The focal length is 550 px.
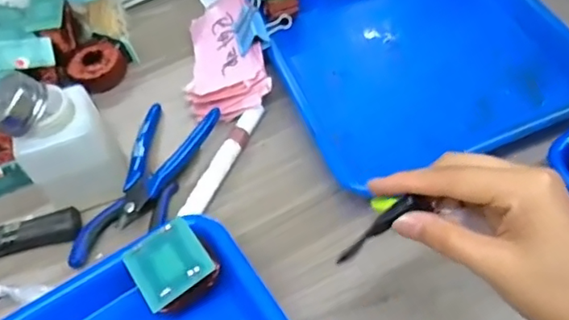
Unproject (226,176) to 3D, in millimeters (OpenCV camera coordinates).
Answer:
(-45, 13, 446)

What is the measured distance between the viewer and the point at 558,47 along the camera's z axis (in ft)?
1.534

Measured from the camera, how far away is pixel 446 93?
0.489 m

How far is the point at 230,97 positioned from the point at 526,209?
28.6 cm

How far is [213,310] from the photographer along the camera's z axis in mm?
379

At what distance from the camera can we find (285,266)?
43.2 centimetres

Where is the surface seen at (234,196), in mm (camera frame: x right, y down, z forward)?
(-39, 29, 450)

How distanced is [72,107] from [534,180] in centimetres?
30.5

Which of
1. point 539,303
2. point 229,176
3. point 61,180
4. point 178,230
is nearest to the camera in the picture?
point 539,303

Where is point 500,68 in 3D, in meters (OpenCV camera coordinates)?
(0.197, -0.083, 0.487)

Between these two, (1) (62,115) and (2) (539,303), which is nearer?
(2) (539,303)

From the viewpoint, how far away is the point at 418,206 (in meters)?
0.273

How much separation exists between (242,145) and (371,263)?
14.6cm

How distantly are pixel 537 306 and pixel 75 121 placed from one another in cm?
31.4

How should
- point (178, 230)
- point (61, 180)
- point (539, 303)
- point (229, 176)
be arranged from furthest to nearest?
point (229, 176) > point (61, 180) > point (178, 230) > point (539, 303)

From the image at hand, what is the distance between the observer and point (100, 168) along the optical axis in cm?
42.1

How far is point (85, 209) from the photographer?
1.425ft

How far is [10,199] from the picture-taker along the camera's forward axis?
45.6 centimetres

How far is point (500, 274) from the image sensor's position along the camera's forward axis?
24.6cm

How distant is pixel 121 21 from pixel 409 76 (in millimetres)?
283

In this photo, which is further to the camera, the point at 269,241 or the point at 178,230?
the point at 269,241

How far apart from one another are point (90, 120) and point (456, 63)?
1.051 feet

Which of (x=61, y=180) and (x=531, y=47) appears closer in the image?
(x=61, y=180)
